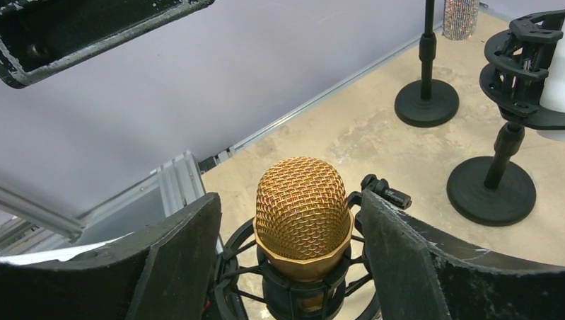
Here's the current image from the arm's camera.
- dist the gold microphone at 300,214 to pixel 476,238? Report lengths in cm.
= 38.9
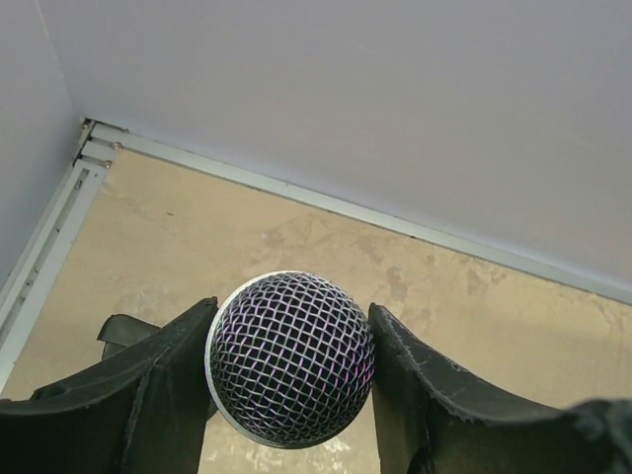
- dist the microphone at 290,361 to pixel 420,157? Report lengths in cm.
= 43.4
